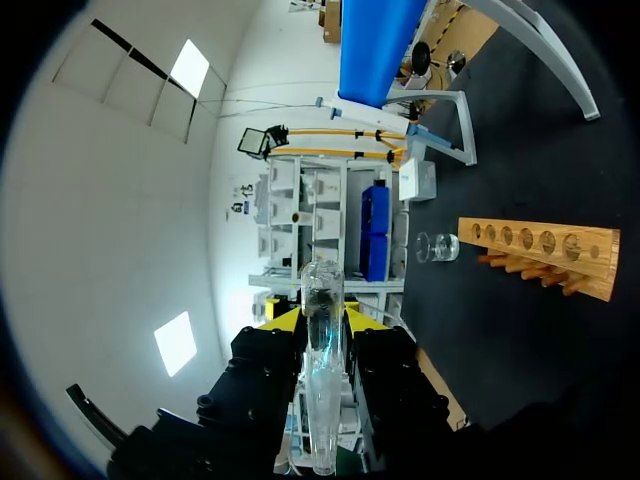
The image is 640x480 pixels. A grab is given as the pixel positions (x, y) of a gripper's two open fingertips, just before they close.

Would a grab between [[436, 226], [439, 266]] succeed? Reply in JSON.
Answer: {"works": true}

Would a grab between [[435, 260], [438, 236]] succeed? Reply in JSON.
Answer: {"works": false, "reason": "too_narrow"}

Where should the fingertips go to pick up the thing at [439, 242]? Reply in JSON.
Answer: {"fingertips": [[433, 228], [433, 267]]}

